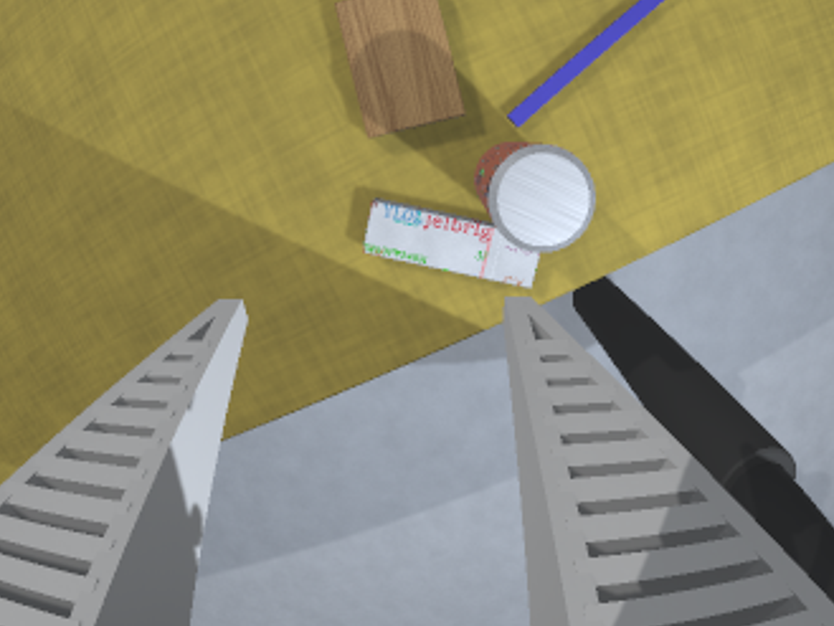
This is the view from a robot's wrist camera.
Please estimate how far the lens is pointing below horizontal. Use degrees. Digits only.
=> 72
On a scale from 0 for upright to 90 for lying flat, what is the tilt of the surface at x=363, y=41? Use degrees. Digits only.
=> 90
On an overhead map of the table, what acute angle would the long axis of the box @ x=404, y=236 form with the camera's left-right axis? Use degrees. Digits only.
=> 12
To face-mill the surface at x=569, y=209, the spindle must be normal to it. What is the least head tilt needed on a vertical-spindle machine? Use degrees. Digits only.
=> 0
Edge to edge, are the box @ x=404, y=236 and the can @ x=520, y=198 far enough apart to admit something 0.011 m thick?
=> No.
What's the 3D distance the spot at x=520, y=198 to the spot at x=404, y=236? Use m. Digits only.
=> 0.135
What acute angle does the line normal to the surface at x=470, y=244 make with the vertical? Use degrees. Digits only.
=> 0
